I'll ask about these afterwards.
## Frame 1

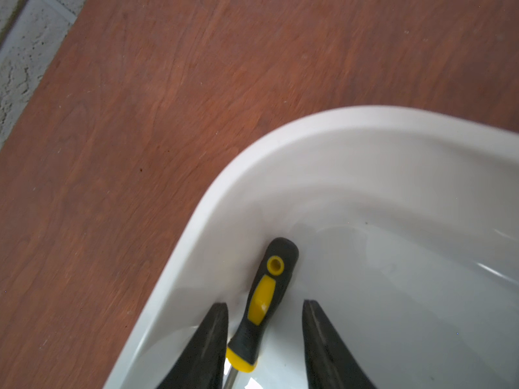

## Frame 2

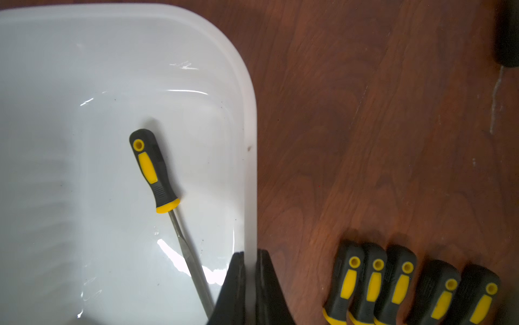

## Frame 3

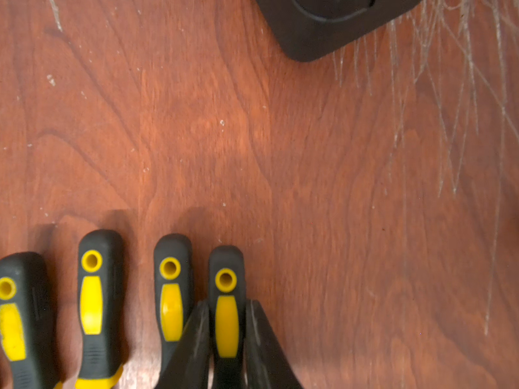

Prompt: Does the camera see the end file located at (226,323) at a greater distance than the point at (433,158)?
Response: no

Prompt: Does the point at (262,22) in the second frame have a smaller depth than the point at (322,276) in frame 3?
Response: no

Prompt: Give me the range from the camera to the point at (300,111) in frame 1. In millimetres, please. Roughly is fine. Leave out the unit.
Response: 129

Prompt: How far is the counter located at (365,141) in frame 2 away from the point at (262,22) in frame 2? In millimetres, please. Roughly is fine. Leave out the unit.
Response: 125

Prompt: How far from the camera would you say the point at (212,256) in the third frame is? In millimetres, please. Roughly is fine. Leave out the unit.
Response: 88

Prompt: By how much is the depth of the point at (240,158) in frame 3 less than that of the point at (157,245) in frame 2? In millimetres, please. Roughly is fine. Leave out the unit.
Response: 42

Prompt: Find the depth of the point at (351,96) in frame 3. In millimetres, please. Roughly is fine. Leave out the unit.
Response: 113

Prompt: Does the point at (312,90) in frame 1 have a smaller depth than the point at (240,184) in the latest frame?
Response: no

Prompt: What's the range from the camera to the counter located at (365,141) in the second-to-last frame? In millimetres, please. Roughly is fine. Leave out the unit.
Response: 152

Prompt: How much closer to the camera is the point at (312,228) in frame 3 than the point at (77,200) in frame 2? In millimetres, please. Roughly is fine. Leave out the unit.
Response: 40

